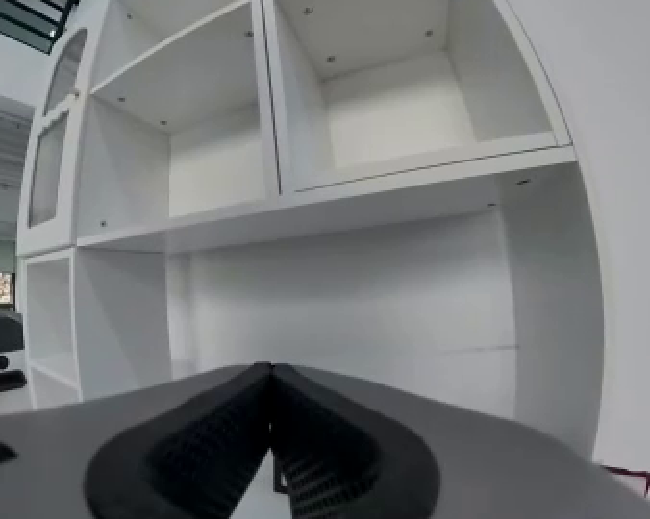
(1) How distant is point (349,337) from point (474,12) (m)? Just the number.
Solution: 0.547
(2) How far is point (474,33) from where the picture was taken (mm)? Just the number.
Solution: 310
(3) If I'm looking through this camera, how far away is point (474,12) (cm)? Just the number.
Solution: 28.1
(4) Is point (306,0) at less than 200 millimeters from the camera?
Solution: no
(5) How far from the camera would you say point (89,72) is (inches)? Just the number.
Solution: 15.5
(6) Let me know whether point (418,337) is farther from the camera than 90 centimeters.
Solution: no
